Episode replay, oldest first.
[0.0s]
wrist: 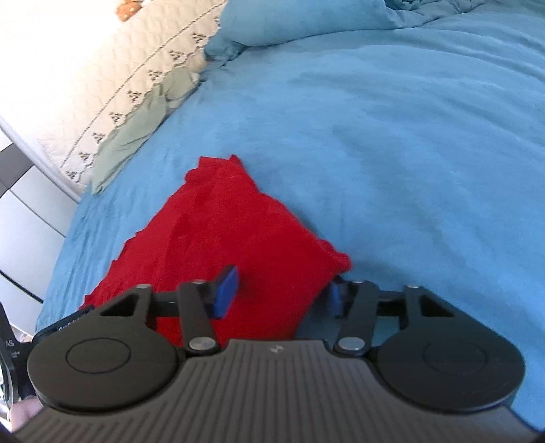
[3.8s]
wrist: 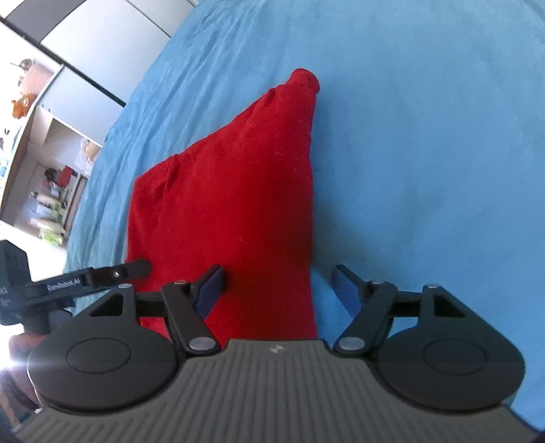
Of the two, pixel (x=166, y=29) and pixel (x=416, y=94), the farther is pixel (x=166, y=29).
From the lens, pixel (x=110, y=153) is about 50.0 cm away.
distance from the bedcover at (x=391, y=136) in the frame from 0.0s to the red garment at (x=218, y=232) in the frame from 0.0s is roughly 14.2 cm
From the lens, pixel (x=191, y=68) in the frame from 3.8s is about 47.5 cm away.
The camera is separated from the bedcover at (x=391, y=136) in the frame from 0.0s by 15.9 cm.
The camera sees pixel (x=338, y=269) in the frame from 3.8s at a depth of 12.3 cm.
